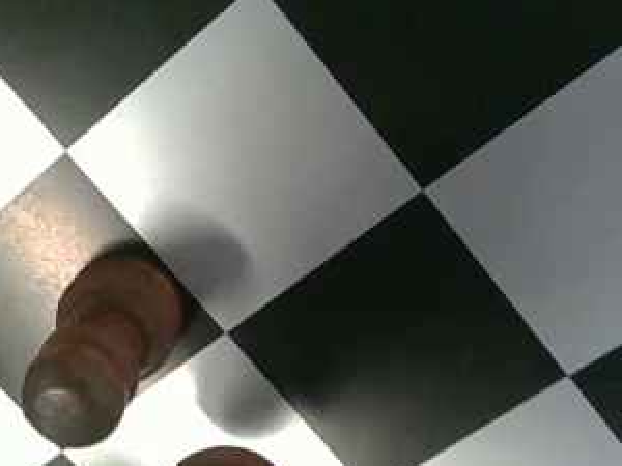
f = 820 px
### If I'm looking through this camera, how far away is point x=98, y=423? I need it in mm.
I'd say 83 mm.

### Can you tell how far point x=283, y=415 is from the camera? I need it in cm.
Looks like 11.1 cm.

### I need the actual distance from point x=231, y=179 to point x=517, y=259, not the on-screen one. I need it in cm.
Somewhere around 3.7 cm.

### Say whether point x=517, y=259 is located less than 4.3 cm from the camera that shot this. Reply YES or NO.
NO

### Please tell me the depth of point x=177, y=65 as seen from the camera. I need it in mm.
Looks like 97 mm.

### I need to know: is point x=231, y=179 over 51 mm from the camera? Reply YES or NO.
YES

